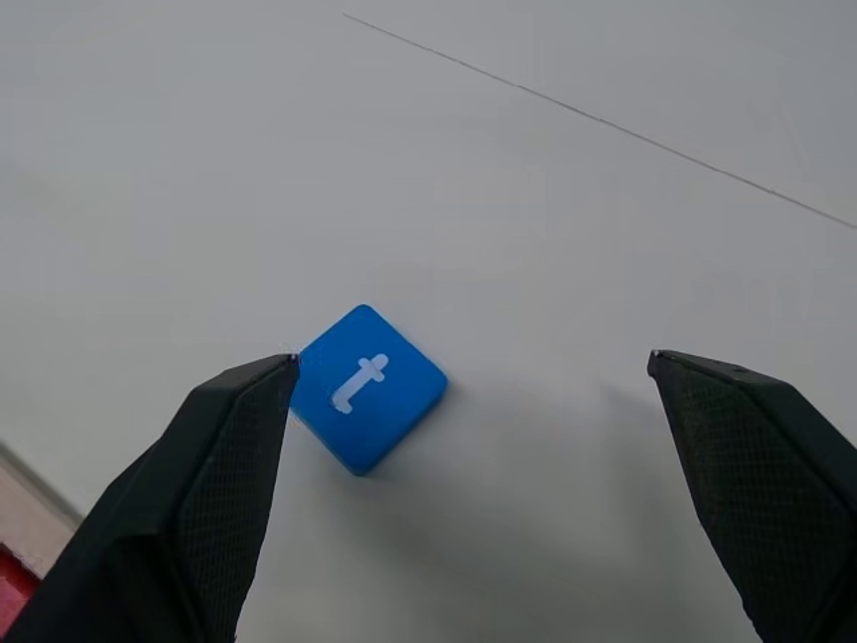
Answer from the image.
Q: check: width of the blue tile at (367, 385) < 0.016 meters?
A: No
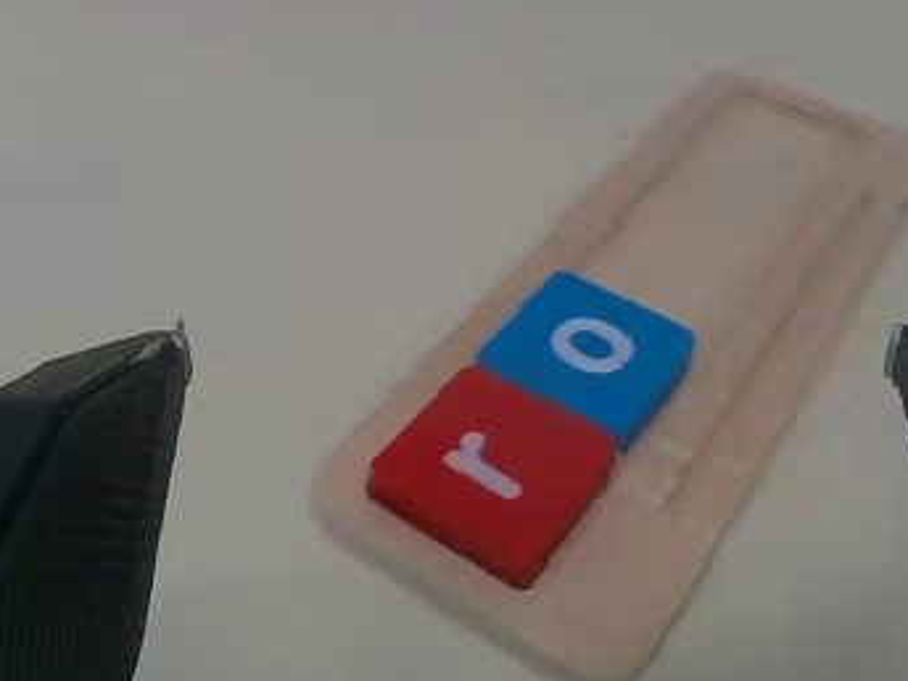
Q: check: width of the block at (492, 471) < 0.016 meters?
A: No
